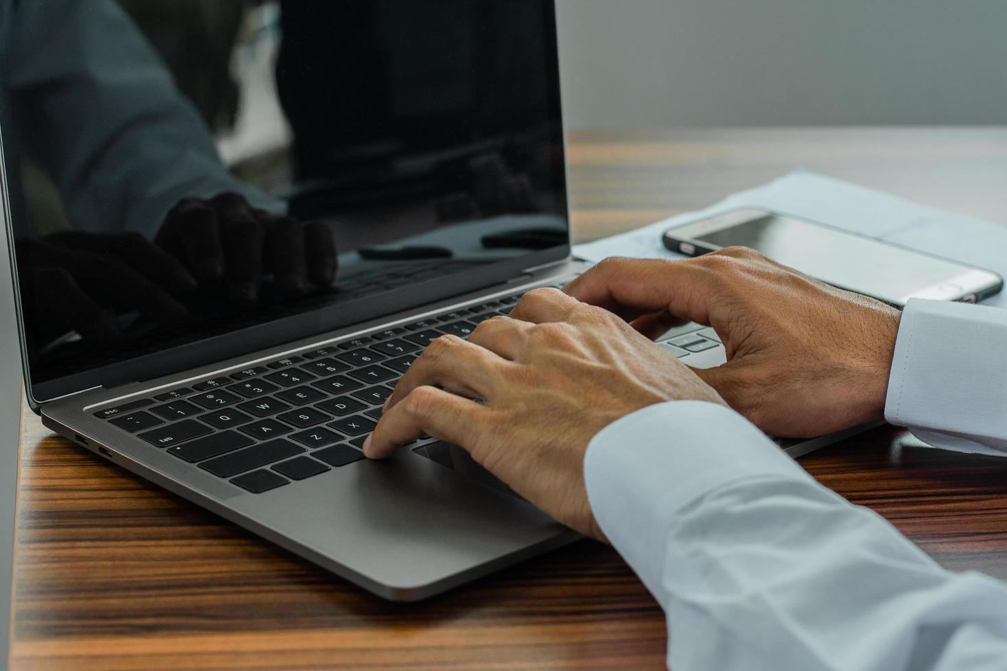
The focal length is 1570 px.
Prompt: What's the range from the camera to the white shirt cuff @ (668, 471)? In m, please.
Response: approximately 0.471m

Prompt: How far does the camera sit from the laptop keyboard? In m, please.
Response: approximately 0.579m

Prompt: I need the depth offset of the phone screen @ (839, 257) relative to the black keyboard key @ (251, 458), please. In m, please.
Response: approximately 0.234m

Prompt: I want to know how far the spot at (743, 283) is from the camera. In m, please.
Response: approximately 0.592m

